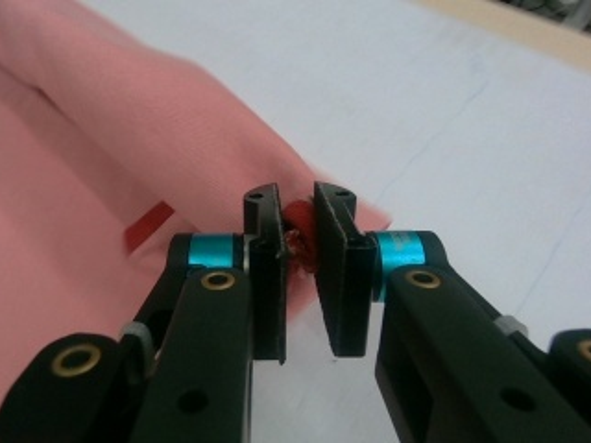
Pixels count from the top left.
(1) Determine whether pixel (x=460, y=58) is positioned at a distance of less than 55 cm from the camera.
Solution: yep
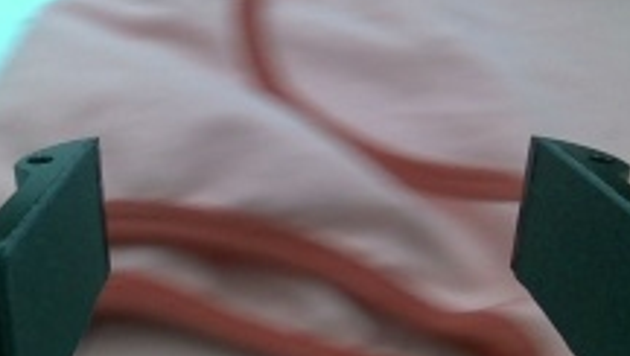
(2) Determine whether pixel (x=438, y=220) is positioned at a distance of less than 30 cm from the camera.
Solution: yep
